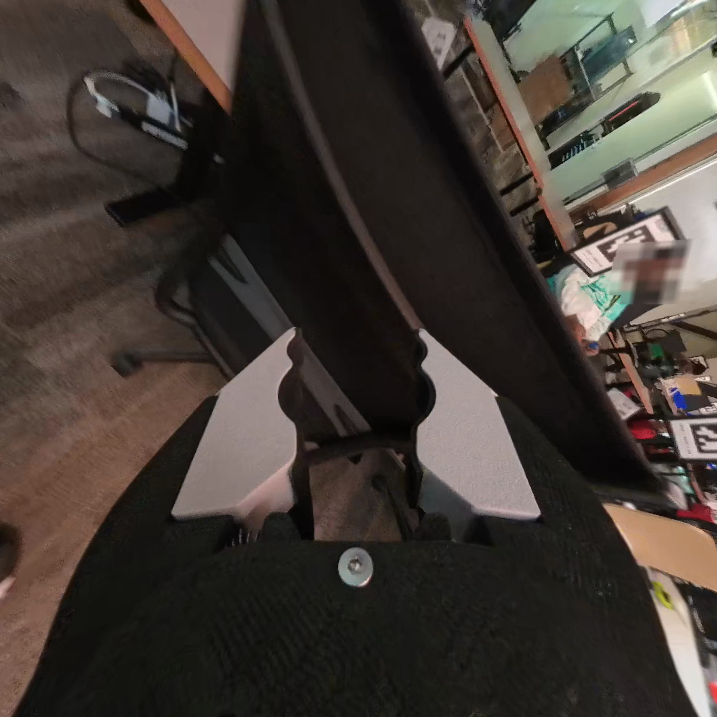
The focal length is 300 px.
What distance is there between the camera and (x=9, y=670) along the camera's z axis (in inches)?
24.95

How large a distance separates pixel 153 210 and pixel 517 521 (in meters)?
1.352

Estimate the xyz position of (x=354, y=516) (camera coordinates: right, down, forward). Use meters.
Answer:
(-0.017, 0.667, 1.271)

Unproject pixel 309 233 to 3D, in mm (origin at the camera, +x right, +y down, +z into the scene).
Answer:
(-49, -124, 298)

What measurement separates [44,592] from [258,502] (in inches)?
41.90

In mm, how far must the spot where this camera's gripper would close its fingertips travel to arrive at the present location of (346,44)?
157

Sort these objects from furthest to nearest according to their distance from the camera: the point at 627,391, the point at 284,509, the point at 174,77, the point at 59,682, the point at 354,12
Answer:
the point at 627,391
the point at 174,77
the point at 354,12
the point at 284,509
the point at 59,682

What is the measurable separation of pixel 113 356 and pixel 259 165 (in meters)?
0.882

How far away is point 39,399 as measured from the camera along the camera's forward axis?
764 millimetres

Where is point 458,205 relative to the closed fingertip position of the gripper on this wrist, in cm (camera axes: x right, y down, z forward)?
(6.1, -8.0, 3.0)

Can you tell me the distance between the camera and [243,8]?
184mm

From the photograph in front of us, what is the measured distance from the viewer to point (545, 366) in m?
0.213

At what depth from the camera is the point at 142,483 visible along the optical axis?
68 mm

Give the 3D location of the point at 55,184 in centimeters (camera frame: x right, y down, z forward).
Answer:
(-90.6, -51.9, 89.9)

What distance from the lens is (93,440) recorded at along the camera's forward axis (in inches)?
31.89

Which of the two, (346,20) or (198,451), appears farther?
(346,20)

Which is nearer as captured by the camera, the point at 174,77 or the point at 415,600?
the point at 415,600

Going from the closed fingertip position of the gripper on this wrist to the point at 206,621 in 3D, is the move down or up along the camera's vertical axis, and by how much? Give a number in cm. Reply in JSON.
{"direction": "down", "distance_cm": 5.2}

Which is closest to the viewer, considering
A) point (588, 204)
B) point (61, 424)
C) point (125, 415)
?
point (61, 424)

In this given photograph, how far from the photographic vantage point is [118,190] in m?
1.006

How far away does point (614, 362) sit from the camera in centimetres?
323.5

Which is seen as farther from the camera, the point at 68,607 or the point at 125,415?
the point at 125,415

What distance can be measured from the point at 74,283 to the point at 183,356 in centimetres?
35.7

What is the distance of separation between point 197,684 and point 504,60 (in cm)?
363.2

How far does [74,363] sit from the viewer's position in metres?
0.823

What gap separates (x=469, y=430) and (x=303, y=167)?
0.701ft

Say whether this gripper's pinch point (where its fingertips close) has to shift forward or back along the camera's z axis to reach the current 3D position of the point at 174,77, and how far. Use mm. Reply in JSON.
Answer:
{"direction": "forward", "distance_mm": 1094}
